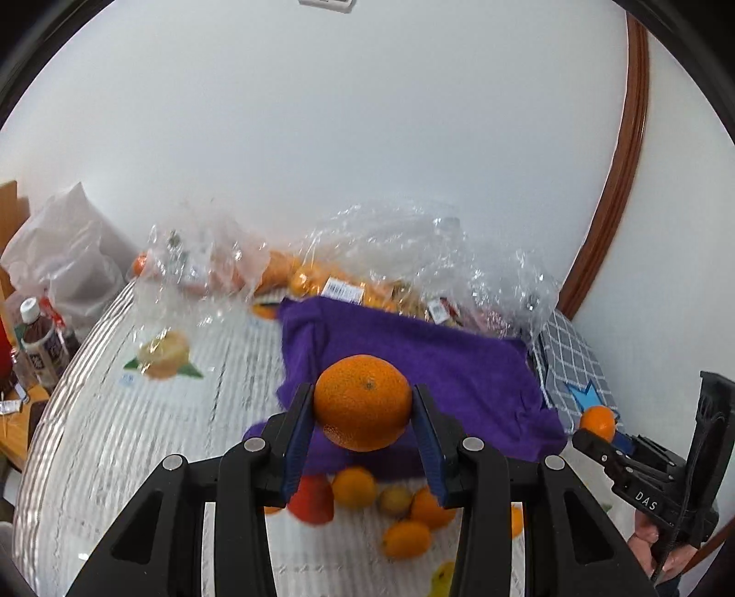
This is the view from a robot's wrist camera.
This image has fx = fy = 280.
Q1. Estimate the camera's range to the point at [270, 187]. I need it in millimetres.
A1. approx. 408 mm

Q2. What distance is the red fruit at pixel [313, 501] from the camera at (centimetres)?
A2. approx. 18.1 cm

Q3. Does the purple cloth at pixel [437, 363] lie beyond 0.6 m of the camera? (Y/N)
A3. N

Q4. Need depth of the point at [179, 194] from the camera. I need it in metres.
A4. approx. 0.374 m

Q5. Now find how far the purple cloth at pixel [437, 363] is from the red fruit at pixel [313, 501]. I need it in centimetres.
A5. approx. 25.2 cm

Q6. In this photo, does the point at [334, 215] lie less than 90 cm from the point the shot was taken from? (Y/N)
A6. Y

